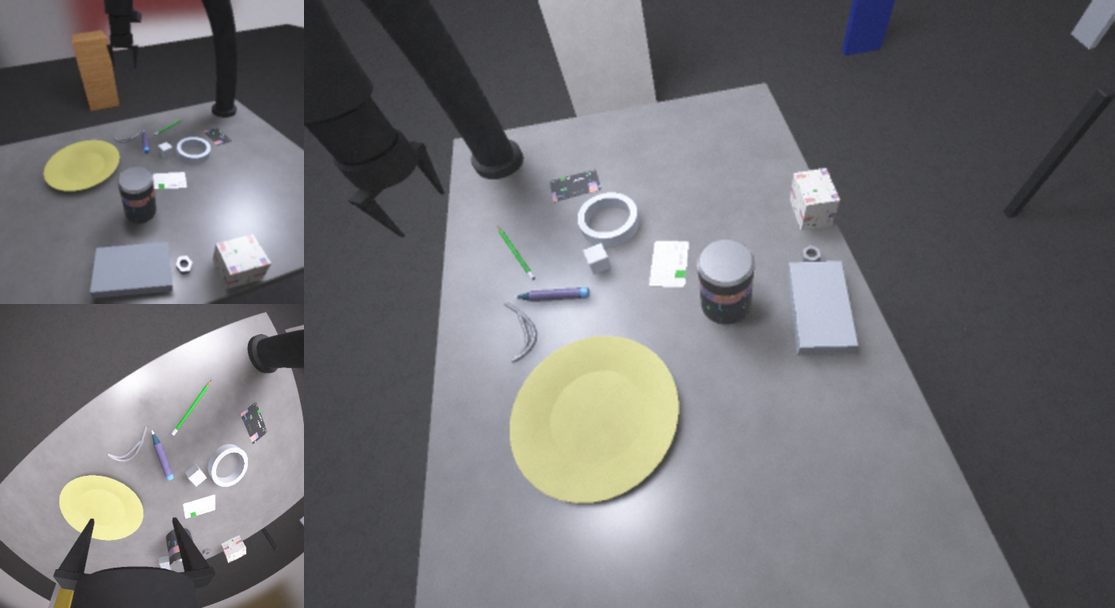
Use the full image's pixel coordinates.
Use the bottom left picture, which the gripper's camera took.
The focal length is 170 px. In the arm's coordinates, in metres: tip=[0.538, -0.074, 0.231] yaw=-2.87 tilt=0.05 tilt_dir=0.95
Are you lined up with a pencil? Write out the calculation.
Pencil: pixel (191, 408)
Where the gripper would land: (136, 437)
Gap right in the picture ≈ 0.105 m
Gap up in the picture ≈ 0.061 m
Picture right, in the arm's axes = (cos(yaw), sin(yaw)) = (cos(-2.87), sin(-2.87)) = (-0.963, -0.268)
Picture up, in the arm's axes = (-sin(yaw), cos(yaw)) = (0.268, -0.963)
Move = gap right * picture right + gap up * picture up = 0.105 * (-0.963, -0.268) + 0.061 * (0.268, -0.963) = (-0.085, -0.087) m
Target = tip + move = (0.538, -0.074) + (-0.085, -0.087) = (0.453, -0.161) m
Distance to move = sqrt((-0.085)^2 + (-0.087)^2) = 0.122 m
Lined up (within 0.02 m)? 0.122 >= 0.02, so no
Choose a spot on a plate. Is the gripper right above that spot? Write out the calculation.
Plate: pixel (102, 506)
Where the gripper would land: (136, 437)
Gap right in the picture ≈ -0.085 m
Gap up in the picture ≈ -0.175 m
Picture right, in the arm's axes = (cos(yaw), sin(yaw)) = (cos(-2.87), sin(-2.87)) = (-0.963, -0.268)
Picture up, in the arm's axes = (-sin(yaw), cos(yaw)) = (0.268, -0.963)
Move = gap right * picture right + gap up * picture up = -0.085 * (-0.963, -0.268) + (-0.175) * (0.268, -0.963) = (0.035, 0.191) m
Target = tip + move = (0.538, -0.074) + (0.035, 0.191) = (0.573, 0.117) m
Distance to move = sqrt(0.035^2 + 0.191^2) = 0.194 m
Lined up (within 0.02 m)? 0.194 >= 0.02, so no
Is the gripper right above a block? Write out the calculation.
Block: pixel (196, 475)
Where the gripper would land: (136, 437)
Gap right in the picture ≈ 0.123 m
Gap up in the picture ≈ -0.072 m
Picture right, in the arm's axes = (cos(yaw), sin(yaw)) = (cos(-2.87), sin(-2.87)) = (-0.963, -0.268)
Picture up, in the arm's axes = (-sin(yaw), cos(yaw)) = (0.268, -0.963)
Move = gap right * picture right + gap up * picture up = 0.123 * (-0.963, -0.268) + (-0.072) * (0.268, -0.963) = (-0.138, 0.036) m
Target = tip + move = (0.538, -0.074) + (-0.138, 0.036) = (0.400, -0.038) m
Distance to move = sqrt((-0.138)^2 + 0.036^2) = 0.143 m
Lined up (within 0.02 m)? 0.143 >= 0.02, so no
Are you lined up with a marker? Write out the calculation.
Marker: pixel (162, 457)
Where the gripper would land: (136, 437)
Gap right in the picture ≈ 0.052 m
Gap up in the picture ≈ -0.038 m
Picture right, in the arm's axes = (cos(yaw), sin(yaw)) = (cos(-2.87), sin(-2.87)) = (-0.963, -0.268)
Picture up, in the arm's axes = (-sin(yaw), cos(yaw)) = (0.268, -0.963)
Move = gap right * picture right + gap up * picture up = 0.052 * (-0.963, -0.268) + (-0.038) * (0.268, -0.963) = (-0.060, 0.023) m
Target = tip + move = (0.538, -0.074) + (-0.060, 0.023) = (0.478, -0.051) m
Distance to move = sqrt((-0.060)^2 + 0.023^2) = 0.064 m
Lined up (within 0.02 m)? 0.064 >= 0.02, so no
